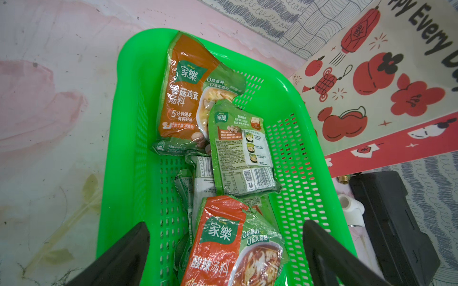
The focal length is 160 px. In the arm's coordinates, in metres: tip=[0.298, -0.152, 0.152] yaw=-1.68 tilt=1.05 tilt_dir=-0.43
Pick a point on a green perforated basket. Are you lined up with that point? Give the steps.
Green perforated basket: at (298, 159)
Spot straight below the gripper: (175, 231)
Gap right in the picture ≈ 0.166 m
Gap up in the picture ≈ 0.095 m
Picture right, in the arm's axes = (cos(yaw), sin(yaw)) = (cos(-1.68), sin(-1.68)) = (-0.109, -0.994)
Picture up, in the arm's axes = (-sin(yaw), cos(yaw)) = (0.994, -0.109)
Move = gap right * picture right + gap up * picture up = 0.166 * (-0.109, -0.994) + 0.095 * (0.994, -0.109) = (0.076, -0.175) m
Goal = tip + move = (0.298, -0.152) + (0.076, -0.175) = (0.374, -0.327) m
Length of the move = sqrt(0.076^2 + (-0.175)^2) = 0.191 m
Lined up (within 0.02 m)? 0.191 >= 0.02, so no
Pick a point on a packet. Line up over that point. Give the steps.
Packet: at (199, 81)
Spot straight below the gripper: (175, 231)
Gap right in the picture ≈ -0.006 m, ignoring height (the point only appears right of the landing spot because of the viewpoint)
Gap up in the picture ≈ 0.175 m
Picture right, in the arm's axes = (cos(yaw), sin(yaw)) = (cos(-1.68), sin(-1.68)) = (-0.109, -0.994)
Picture up, in the arm's axes = (-sin(yaw), cos(yaw)) = (0.994, -0.109)
Move = gap right * picture right + gap up * picture up = -0.006 * (-0.109, -0.994) + 0.175 * (0.994, -0.109) = (0.175, -0.013) m
Goal = tip + move = (0.298, -0.152) + (0.175, -0.013) = (0.473, -0.165) m
Length of the move = sqrt(0.175^2 + (-0.013)^2) = 0.175 m
Already lined up (within 0.02 m)? 0.175 >= 0.02, so no
